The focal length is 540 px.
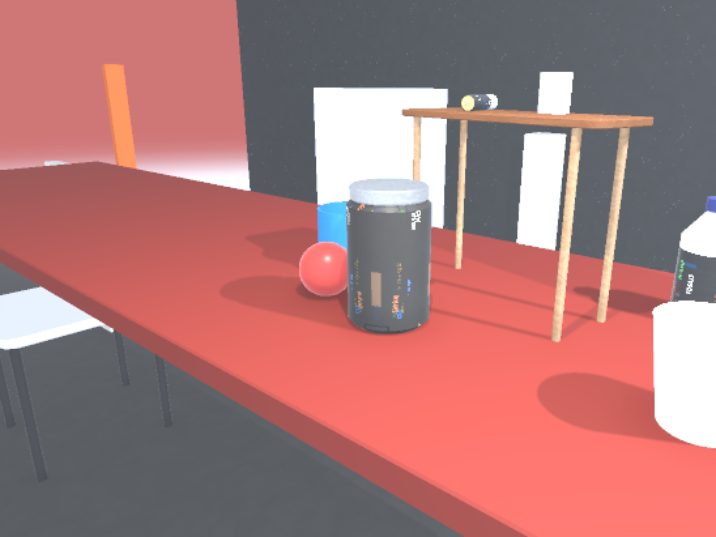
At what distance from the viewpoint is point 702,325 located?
41.4 cm

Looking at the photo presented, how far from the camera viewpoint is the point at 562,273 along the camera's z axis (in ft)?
1.707

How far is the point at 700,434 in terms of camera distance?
37.5cm

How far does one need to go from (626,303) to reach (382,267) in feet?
1.033

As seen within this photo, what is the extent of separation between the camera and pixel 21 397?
1.606 metres

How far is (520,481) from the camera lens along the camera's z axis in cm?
35.3

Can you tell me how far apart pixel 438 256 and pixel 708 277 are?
1.224ft

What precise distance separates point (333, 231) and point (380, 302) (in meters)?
0.207

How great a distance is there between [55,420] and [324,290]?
175.9 centimetres

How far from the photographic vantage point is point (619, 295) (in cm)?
65.7

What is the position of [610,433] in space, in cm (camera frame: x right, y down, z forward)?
(19.0, 12.3, 39.8)

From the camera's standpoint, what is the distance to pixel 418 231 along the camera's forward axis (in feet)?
1.767

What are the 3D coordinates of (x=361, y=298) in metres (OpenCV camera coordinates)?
(0.005, 0.030, 0.564)

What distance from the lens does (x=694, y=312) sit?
41.4 cm

